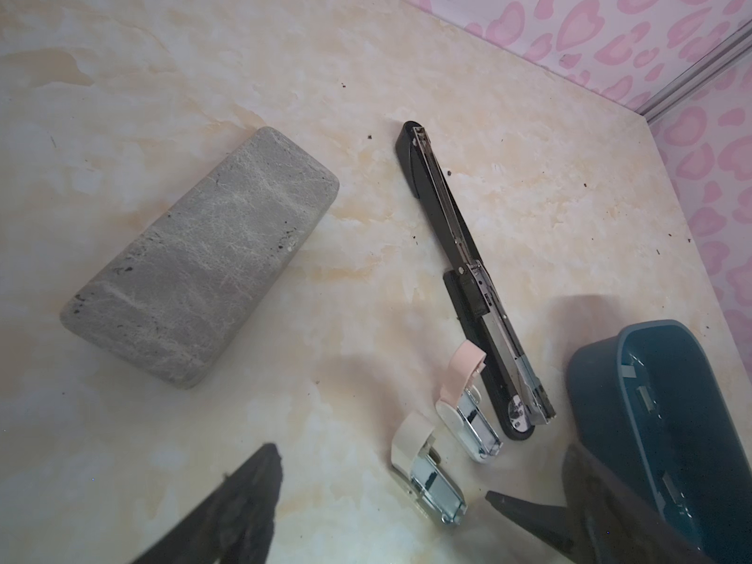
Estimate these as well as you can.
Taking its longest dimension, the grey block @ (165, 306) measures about 6 in.
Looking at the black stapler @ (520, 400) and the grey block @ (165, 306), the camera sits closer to the grey block.
